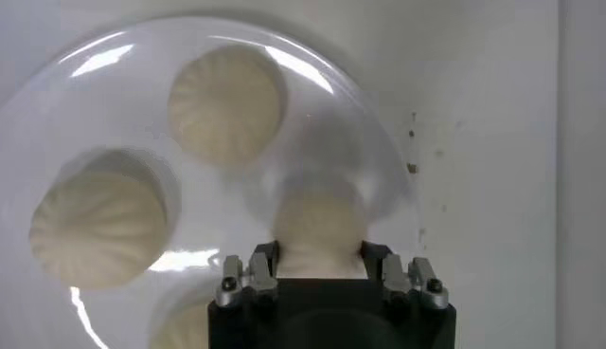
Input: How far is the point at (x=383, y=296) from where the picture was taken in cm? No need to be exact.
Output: About 15 cm
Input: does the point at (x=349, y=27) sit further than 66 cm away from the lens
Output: No
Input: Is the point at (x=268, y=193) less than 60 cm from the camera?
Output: Yes
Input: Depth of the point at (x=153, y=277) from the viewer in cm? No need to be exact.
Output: About 24 cm
